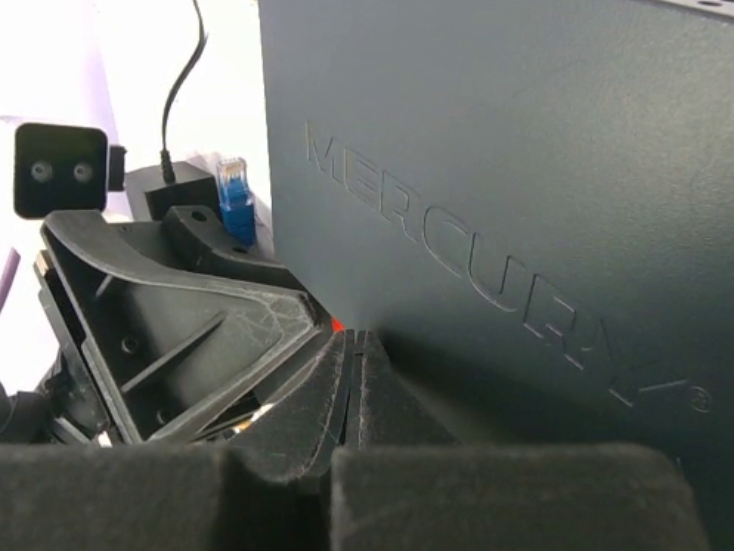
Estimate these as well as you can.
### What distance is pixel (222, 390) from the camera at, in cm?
~19.2 cm

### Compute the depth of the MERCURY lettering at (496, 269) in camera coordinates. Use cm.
~9.9 cm

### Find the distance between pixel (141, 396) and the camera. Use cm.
~20.6 cm

